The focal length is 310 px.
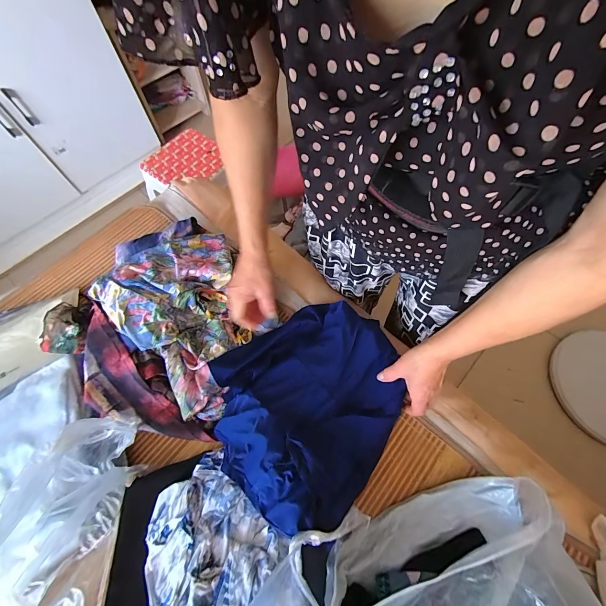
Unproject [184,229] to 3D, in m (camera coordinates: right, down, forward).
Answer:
(-0.222, -0.139, 0.574)

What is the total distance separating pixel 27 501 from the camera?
24.4 centimetres

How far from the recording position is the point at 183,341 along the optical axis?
0.49 metres

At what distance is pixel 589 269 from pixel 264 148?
1.121 feet

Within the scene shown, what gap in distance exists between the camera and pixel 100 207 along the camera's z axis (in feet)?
4.32

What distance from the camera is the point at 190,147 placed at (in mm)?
1019

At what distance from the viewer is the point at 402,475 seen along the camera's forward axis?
1.486 feet

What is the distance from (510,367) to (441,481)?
77.0cm

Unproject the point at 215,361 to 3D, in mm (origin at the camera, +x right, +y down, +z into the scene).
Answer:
(-132, 88, 458)

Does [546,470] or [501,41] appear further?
[546,470]

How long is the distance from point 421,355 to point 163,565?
1.376ft

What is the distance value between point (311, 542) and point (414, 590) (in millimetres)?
137

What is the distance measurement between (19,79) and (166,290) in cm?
104.8

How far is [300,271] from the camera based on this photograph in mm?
614

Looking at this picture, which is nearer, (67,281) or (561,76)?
(561,76)

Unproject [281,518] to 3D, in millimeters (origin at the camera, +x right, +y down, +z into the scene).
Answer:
(-27, 267, 378)

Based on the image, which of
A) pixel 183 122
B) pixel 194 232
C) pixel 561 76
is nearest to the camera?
pixel 561 76

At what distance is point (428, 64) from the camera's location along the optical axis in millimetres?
132

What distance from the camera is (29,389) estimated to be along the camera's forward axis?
0.48m

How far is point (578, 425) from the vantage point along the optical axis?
0.93 metres

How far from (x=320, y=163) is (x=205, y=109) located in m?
1.63

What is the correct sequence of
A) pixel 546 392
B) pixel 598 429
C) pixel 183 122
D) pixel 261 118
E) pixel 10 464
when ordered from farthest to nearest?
pixel 183 122, pixel 546 392, pixel 598 429, pixel 10 464, pixel 261 118

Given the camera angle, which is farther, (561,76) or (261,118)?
(261,118)
